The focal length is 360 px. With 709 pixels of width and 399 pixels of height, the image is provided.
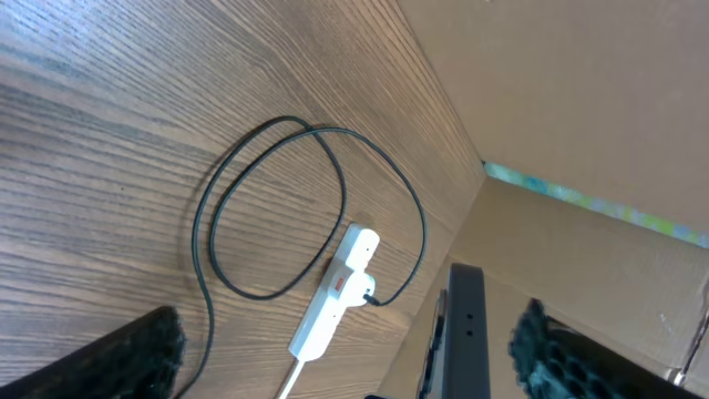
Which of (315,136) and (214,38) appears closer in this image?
(214,38)

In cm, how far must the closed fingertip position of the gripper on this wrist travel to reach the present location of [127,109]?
25.4

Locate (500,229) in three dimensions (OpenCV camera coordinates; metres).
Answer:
(0.323, 0.067, 0.803)

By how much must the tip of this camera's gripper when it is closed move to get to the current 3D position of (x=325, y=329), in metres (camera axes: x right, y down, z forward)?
(-0.043, 0.153, 0.422)

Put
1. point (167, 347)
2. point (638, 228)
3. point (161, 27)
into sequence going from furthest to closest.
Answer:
point (638, 228)
point (161, 27)
point (167, 347)

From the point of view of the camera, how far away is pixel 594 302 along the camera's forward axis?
26.49 inches

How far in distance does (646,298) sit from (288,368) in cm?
63.2

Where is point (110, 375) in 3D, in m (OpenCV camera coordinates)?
(-0.047, 0.034, 0.068)

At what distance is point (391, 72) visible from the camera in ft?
1.538

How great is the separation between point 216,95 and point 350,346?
503 mm

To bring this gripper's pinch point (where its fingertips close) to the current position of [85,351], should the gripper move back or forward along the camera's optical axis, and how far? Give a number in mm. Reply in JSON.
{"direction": "back", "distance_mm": 28}

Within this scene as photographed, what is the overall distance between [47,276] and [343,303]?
31.9 cm

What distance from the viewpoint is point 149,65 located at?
0.855 ft

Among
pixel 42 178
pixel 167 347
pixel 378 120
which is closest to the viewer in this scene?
pixel 167 347

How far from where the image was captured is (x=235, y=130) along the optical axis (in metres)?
0.331

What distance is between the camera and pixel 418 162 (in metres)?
0.599

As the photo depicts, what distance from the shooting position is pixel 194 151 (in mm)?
309

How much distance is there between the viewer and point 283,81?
0.351 metres

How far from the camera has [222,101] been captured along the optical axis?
312 millimetres

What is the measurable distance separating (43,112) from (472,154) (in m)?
0.695

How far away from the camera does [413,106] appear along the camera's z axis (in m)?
0.534

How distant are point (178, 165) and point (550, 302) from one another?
71.0 centimetres

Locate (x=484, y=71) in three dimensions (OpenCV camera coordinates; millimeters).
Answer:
(175, -174, 486)

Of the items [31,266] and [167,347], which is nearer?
[167,347]

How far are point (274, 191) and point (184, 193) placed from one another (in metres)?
0.098

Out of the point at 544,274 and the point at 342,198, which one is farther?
the point at 544,274

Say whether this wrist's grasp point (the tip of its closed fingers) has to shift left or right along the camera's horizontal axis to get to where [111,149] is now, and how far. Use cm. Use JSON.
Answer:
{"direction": "left", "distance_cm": 17.8}
